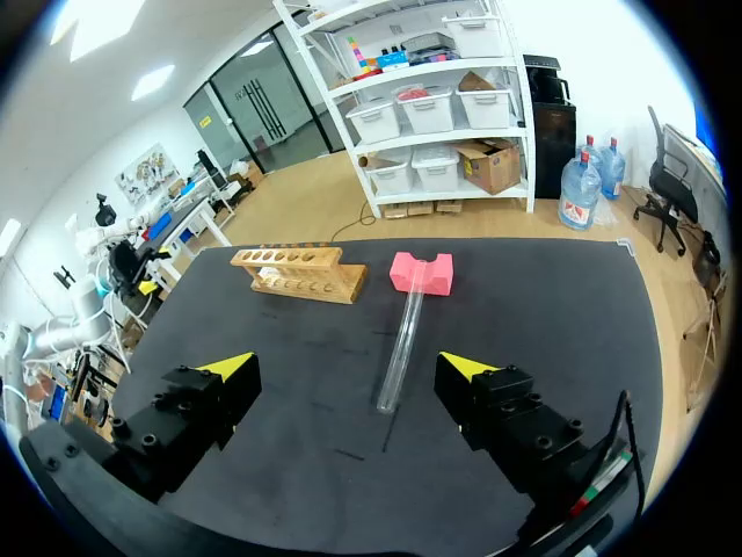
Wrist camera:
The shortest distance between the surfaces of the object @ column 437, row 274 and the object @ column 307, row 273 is 5.3 cm.
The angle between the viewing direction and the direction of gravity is 45°.
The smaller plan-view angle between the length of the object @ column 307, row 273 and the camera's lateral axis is 16°.
